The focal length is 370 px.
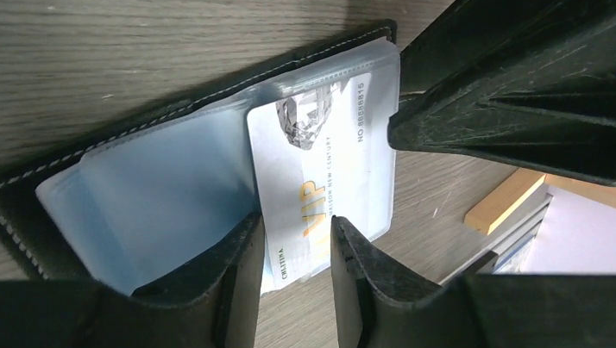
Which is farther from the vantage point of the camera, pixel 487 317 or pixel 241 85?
pixel 241 85

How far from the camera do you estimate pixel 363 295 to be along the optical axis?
0.231ft

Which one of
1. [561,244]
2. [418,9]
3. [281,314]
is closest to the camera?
[418,9]

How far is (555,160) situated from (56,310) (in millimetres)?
148

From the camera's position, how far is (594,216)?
1.802 ft

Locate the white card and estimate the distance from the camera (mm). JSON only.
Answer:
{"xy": [324, 165], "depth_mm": 148}

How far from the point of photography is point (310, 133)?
0.14 metres

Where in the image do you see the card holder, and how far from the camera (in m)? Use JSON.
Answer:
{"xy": [1, 226], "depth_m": 0.093}

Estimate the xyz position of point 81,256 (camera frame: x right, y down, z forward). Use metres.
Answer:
(-0.061, 0.022, 0.099)

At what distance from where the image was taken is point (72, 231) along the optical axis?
95 millimetres

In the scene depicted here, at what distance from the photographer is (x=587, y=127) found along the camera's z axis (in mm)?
125

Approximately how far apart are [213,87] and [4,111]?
0.180 ft

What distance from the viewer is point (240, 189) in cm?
13.0

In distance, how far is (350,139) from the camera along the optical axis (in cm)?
15.2

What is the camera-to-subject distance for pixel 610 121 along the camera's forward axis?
113mm

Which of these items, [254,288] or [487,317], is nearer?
[487,317]

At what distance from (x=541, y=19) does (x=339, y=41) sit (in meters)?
0.07

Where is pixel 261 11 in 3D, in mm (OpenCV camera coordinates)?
(-15, -53, 121)

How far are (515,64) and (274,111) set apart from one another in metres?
0.07
